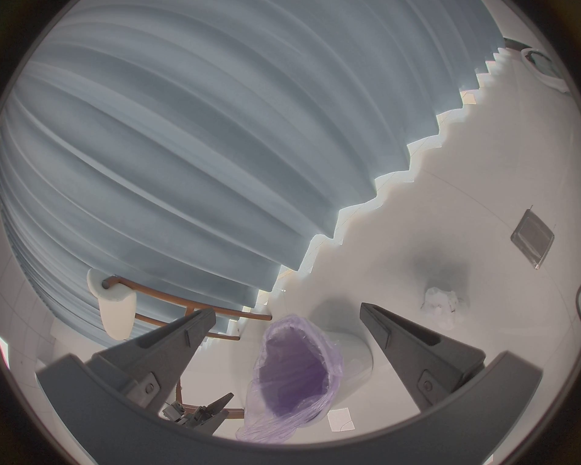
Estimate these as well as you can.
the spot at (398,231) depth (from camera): 45 cm
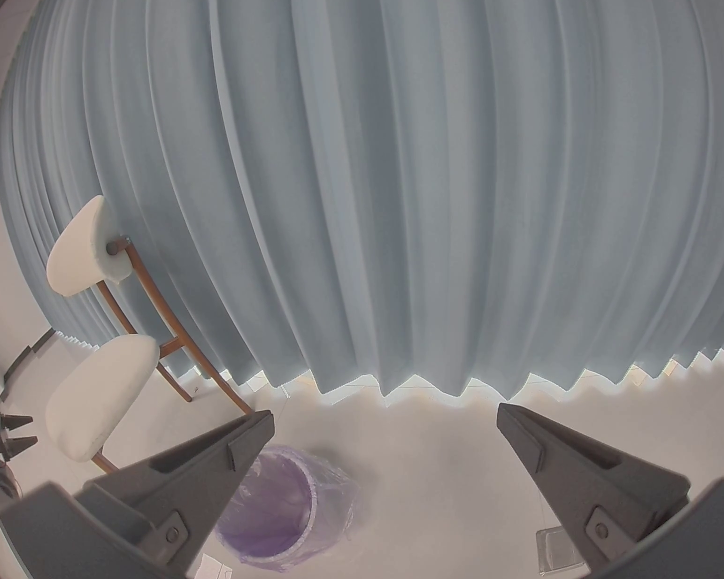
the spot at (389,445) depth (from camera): 63 cm
